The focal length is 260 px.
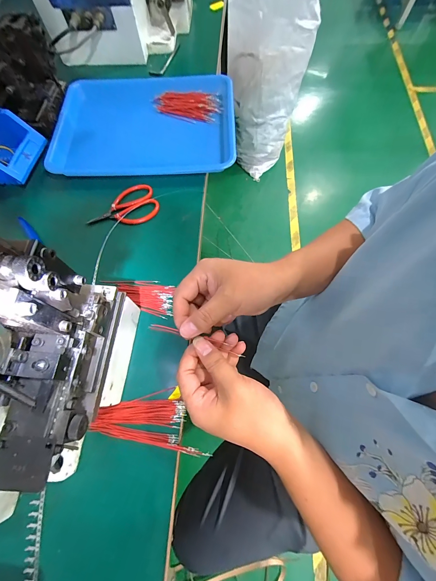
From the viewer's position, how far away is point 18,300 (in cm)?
16.7

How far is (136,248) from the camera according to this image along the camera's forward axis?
0.413 m

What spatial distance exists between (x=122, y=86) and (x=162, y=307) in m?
0.477

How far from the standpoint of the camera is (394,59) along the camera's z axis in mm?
1659

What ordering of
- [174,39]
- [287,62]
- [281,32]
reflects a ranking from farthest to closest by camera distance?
1. [287,62]
2. [281,32]
3. [174,39]

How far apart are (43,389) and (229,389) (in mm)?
155

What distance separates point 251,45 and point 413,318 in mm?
1173

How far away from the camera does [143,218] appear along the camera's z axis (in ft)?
1.404

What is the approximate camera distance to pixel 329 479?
24.0 centimetres

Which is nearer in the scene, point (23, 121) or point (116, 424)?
point (116, 424)

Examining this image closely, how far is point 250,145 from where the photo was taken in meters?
1.292

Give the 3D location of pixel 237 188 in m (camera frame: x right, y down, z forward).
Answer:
(0.104, -0.529, 1.353)

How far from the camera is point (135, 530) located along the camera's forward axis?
287 millimetres

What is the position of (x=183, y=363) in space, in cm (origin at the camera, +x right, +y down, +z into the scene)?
(-3.6, 7.6, 27.1)

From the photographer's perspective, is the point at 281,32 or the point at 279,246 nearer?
the point at 281,32

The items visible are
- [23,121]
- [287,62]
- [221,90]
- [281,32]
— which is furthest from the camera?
[287,62]

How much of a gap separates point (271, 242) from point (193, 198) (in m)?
0.894

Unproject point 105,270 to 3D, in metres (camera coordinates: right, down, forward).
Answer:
(-0.167, -0.029, 0.387)

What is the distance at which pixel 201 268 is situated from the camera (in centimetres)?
27.3

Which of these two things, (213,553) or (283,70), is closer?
(213,553)

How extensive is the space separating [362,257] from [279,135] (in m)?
1.198

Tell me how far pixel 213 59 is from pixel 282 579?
162.3 centimetres

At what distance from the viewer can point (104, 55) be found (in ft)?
1.845
